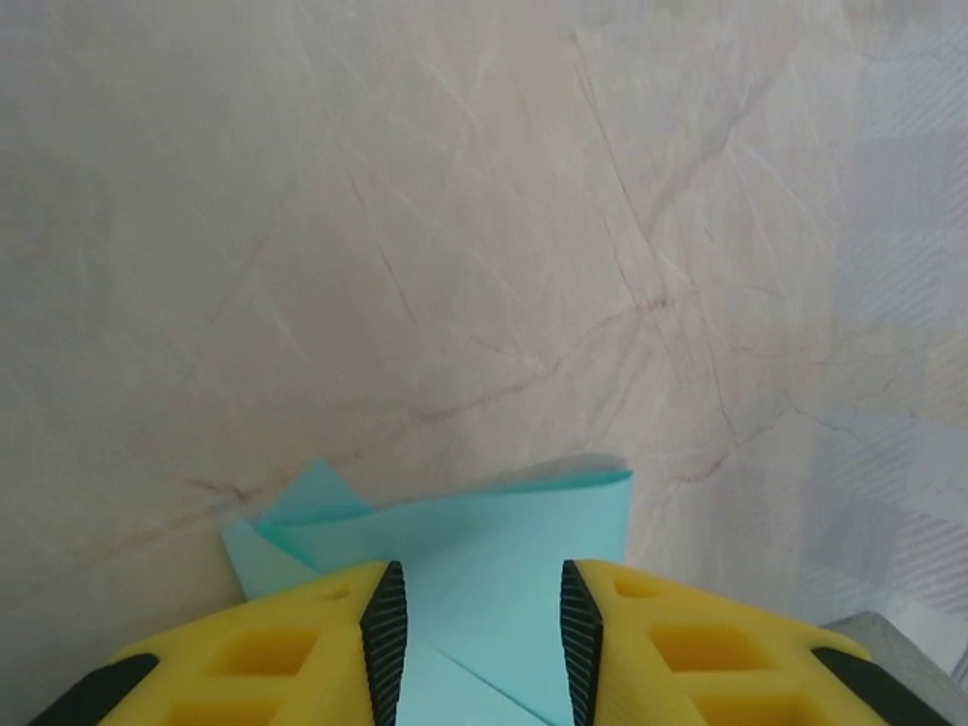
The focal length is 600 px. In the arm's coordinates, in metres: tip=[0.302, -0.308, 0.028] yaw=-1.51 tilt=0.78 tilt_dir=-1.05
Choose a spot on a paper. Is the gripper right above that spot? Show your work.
Paper: at (481, 555)
Going straight down, the gripper lands at: (438, 565)
Offset right in the image: about 0.009 m
Offset up in the image: about -0.002 m
Image right, in the arm's axes = (cos(yaw), sin(yaw)) = (cos(-1.51), sin(-1.51)) = (0.061, -0.998)
Image up, in the arm's axes = (-sin(yaw), cos(yaw)) = (0.998, 0.061)
Move = offset right * image right + offset up * image up = 0.009 * (0.061, -0.998) + (-0.002) * (0.998, 0.061) = (-0.001, -0.009) m
Target = tip + move = (0.302, -0.308) + (-0.001, -0.009) = (0.301, -0.317) m
Distance to move = sqrt((-0.001)^2 + (-0.009)^2) = 0.009 m
Lined up (within 0.02 m)? 0.009 < 0.02, so yes
